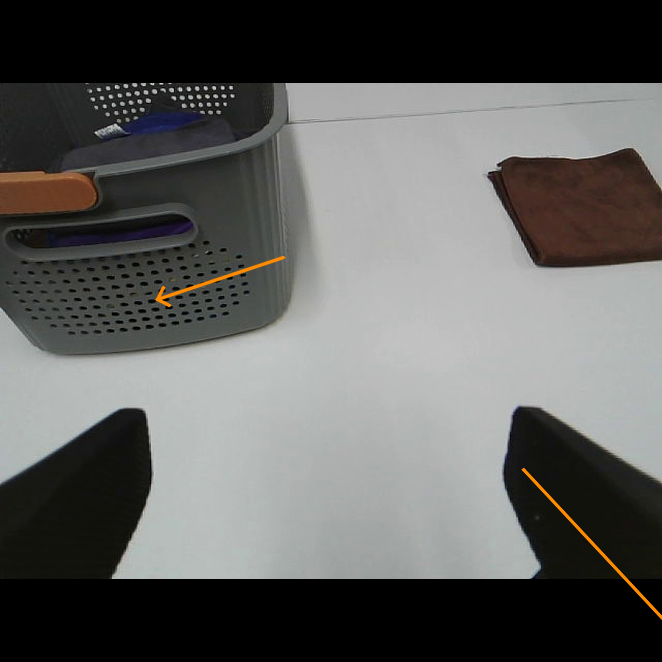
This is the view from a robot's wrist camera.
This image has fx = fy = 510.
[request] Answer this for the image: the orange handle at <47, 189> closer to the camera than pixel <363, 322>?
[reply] yes
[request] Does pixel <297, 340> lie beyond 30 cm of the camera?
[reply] yes
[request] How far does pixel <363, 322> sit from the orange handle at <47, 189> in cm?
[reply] 25.8 cm
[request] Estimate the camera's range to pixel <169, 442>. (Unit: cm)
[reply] 37.9 cm
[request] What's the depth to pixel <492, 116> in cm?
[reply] 64.9 cm
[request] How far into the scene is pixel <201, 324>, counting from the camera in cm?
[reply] 41.3 cm
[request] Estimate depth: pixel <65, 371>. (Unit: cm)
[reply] 42.1 cm
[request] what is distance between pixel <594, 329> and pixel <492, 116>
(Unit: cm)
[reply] 33.7 cm
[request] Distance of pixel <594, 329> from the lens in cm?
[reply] 43.5 cm
